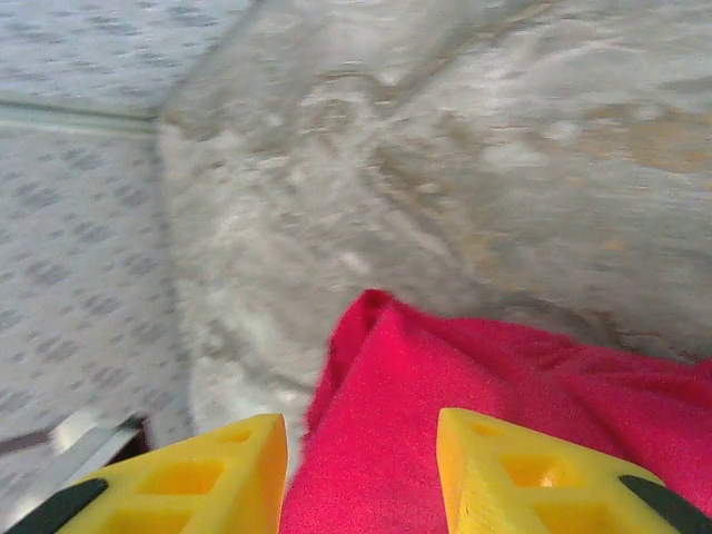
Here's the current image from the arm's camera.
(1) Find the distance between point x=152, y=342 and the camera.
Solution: about 73.3 centimeters
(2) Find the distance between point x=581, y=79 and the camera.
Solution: about 22.1 centimeters
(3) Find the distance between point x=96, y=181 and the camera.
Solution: about 69.1 centimeters
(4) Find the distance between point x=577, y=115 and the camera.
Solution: about 22.4 centimeters
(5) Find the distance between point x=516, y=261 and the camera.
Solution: about 25.8 centimeters
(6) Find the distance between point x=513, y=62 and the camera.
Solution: about 24.6 centimeters
